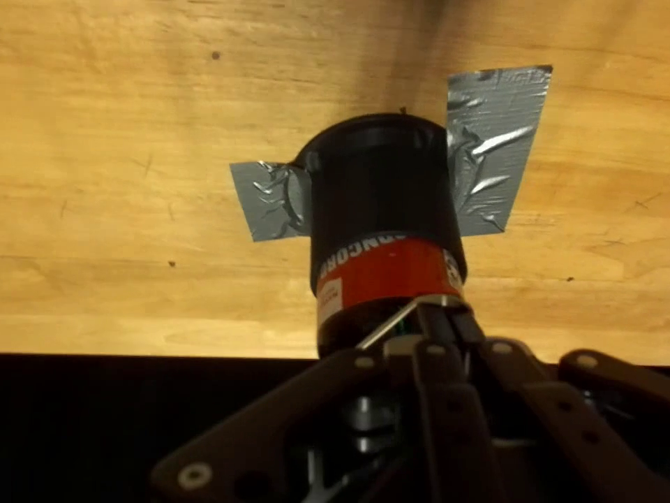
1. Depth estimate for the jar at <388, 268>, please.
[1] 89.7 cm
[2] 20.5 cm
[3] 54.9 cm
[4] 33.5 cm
2
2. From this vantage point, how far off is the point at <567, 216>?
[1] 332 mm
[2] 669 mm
1
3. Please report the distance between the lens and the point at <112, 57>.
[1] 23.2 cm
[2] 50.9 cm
1
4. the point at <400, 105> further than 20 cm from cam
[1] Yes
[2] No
1
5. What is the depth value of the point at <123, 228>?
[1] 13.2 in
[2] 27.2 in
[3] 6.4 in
1
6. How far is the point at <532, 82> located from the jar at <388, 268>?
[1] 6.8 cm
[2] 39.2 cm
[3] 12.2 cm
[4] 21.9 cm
3
